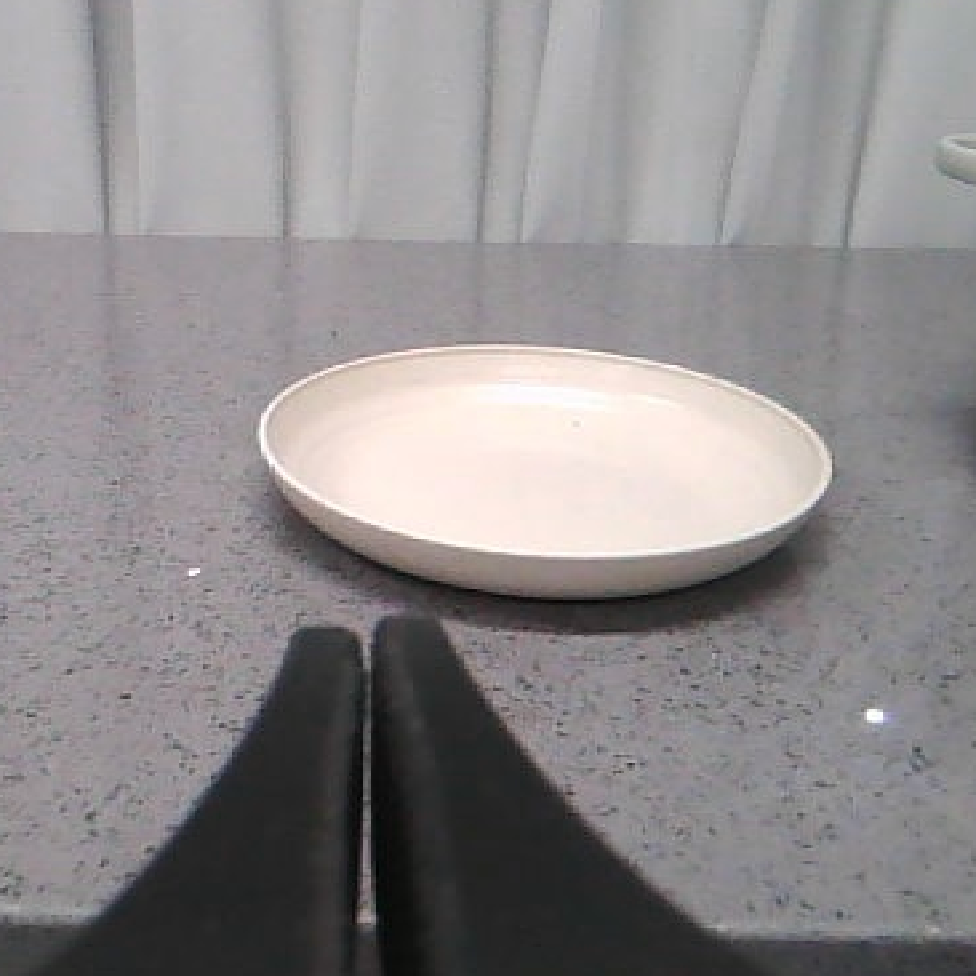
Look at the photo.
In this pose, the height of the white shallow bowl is 0.029 m.
